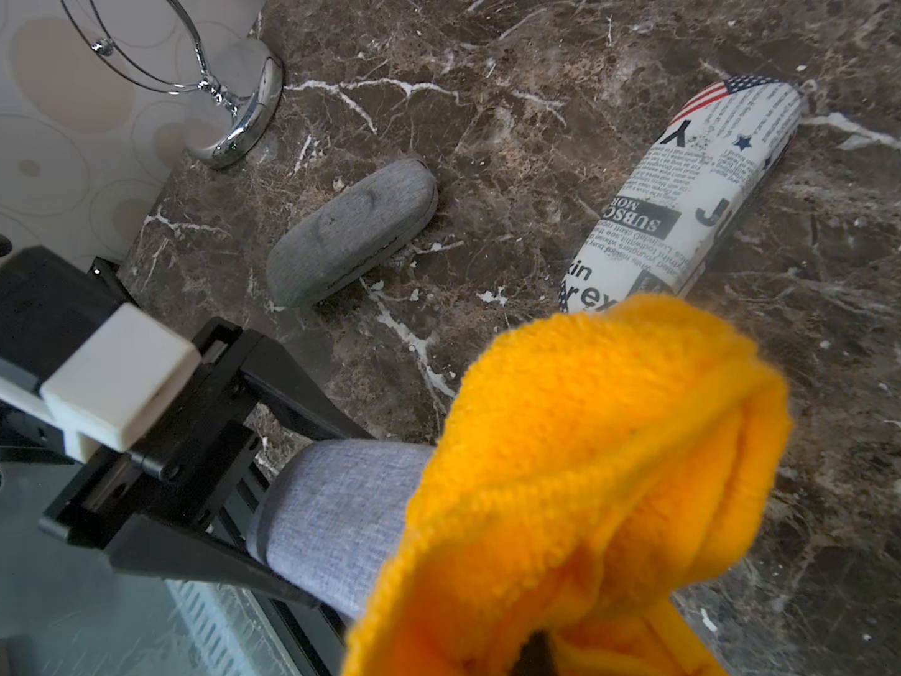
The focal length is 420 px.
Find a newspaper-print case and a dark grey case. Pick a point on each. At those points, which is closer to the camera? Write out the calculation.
Newspaper-print case: pixel (689, 199), depth ≈ 21.6 cm
Dark grey case: pixel (354, 234), depth ≈ 32.2 cm
Depths: 21.6 < 32.2
Answer: newspaper-print case
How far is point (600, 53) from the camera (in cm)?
30.2
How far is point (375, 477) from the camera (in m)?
0.159
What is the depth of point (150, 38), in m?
0.501
